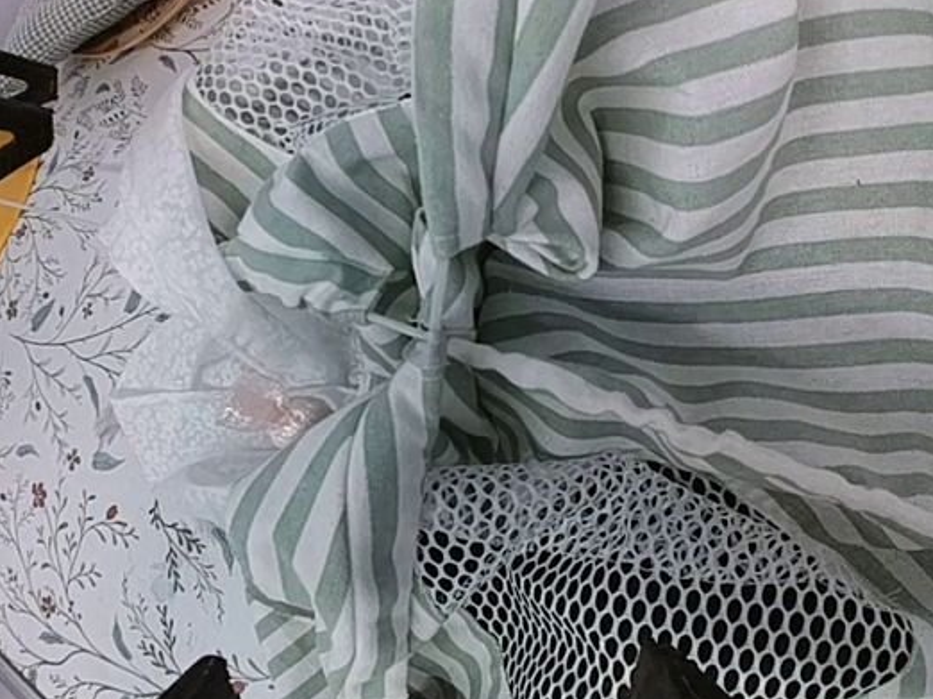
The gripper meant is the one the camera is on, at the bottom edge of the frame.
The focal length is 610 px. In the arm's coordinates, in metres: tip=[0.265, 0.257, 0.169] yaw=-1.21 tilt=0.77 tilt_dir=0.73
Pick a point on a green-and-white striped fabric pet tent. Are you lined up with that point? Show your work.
Green-and-white striped fabric pet tent: pixel (665, 227)
Spot straight below the gripper: (540, 609)
Error right in the image ≈ 0.051 m
Error up in the image ≈ 0.106 m
Image right, in the arm's axes = (cos(yaw), sin(yaw)) = (cos(-1.21), sin(-1.21)) = (0.353, -0.936)
Image up, in the arm's axes = (-sin(yaw), cos(yaw)) = (0.936, 0.353)
Move = error right × image right + error up × image up = 0.051 × (0.353, -0.936) + 0.106 × (0.936, 0.353) = (0.117, -0.010) m
Target = tip + move = (0.265, 0.257) + (0.117, -0.010) = (0.382, 0.247) m
Length of the move = √(0.117² + (-0.010)²) = 0.117 m
Lined up (within 0.02 m)? 0.117 ≥ 0.02, so no
